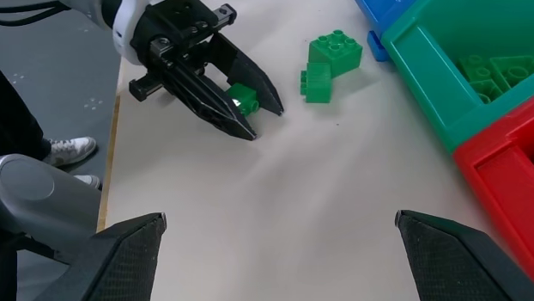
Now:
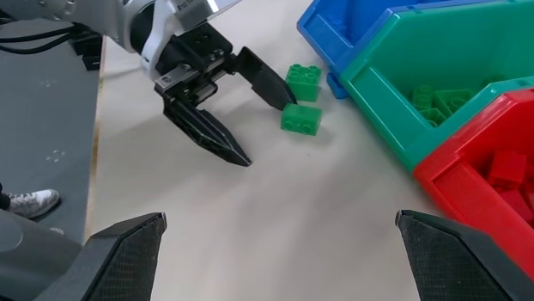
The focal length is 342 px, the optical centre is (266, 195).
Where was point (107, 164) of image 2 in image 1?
[128, 124]
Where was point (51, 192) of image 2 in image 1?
[88, 139]
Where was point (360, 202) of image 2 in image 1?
[389, 181]
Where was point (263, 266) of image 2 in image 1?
[279, 242]
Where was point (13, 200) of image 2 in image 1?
[53, 146]
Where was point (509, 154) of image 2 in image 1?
out of view
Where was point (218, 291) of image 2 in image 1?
[230, 264]
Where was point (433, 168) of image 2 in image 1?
[478, 151]
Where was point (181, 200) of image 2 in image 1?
[200, 166]
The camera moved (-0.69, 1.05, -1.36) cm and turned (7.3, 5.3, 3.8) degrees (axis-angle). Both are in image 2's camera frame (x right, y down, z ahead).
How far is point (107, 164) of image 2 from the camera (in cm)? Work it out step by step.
Match in image 1: (128, 124)
Lens distortion: small
Corrected for the turn = (128, 124) rotated by (-7.3, -5.3, -3.8) degrees = (89, 177)
Disparity in x = 89 − 107 = -18 px
Pixels from centre = 89 − 266 = -177 px
Depth = (focal length × move right − pixels from centre × move ahead) / disparity = (342 × (-0.69) − (-177) × (-1.36)) / (-18) = (-235.98 − 240.72) / (-18) = -476.7 / (-18) = 26.5 cm
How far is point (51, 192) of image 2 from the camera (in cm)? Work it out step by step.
Match in image 1: (88, 139)
Lens distortion: small
Corrected for the turn = (88, 139) rotated by (-7.3, -5.3, -3.8) degrees = (46, 195)
Disparity in x = 46 − 51 = -5 px, too small to triangulate
Depth ≈ 116.7 cm
